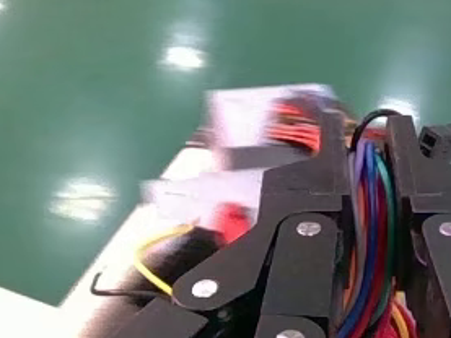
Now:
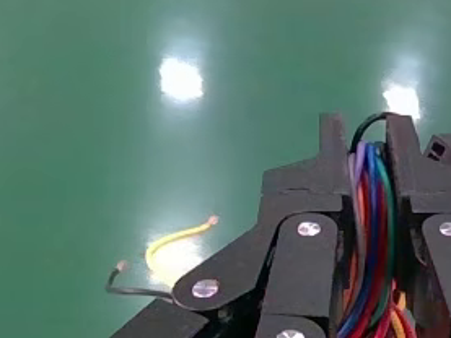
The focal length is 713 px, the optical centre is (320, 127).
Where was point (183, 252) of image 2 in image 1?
hidden
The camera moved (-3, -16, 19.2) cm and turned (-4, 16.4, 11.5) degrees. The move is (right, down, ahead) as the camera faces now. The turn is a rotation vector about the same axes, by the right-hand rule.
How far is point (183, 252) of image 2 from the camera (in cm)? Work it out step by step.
In image 1: hidden, so can't triangulate
Depth ~ 158.7 cm
